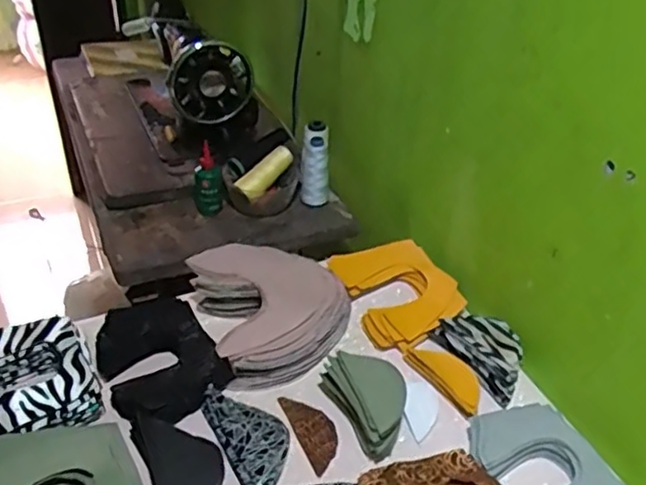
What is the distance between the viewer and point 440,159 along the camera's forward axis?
87.9 cm

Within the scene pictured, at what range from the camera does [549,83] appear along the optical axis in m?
0.668

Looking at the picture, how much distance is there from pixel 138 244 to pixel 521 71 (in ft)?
2.024

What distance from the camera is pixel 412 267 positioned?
2.959 feet

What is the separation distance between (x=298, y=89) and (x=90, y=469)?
2.603ft

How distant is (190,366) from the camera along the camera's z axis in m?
0.742

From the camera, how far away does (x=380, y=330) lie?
0.829 meters

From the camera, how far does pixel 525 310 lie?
2.524 feet

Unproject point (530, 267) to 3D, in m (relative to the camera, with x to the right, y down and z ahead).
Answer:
(0.235, 0.028, 0.746)

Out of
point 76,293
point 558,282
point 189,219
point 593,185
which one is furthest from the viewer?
point 76,293

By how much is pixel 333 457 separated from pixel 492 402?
18.9 centimetres

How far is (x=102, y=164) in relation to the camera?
114.8 centimetres

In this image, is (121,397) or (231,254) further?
(231,254)

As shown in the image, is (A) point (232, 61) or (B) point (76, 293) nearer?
(A) point (232, 61)

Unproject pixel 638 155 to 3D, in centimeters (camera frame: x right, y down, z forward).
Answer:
(27.8, -7.6, 59.0)

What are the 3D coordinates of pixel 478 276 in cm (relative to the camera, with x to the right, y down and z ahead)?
(20.1, 4.4, 84.8)

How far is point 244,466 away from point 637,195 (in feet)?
1.490

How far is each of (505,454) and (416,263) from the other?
0.301 m

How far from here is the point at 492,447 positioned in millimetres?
683

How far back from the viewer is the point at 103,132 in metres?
1.215

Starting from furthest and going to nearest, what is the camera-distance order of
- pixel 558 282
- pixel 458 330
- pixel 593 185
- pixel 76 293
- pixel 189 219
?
pixel 76 293 → pixel 189 219 → pixel 458 330 → pixel 558 282 → pixel 593 185

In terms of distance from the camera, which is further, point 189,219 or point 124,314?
point 189,219

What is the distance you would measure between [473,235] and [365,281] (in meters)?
0.155
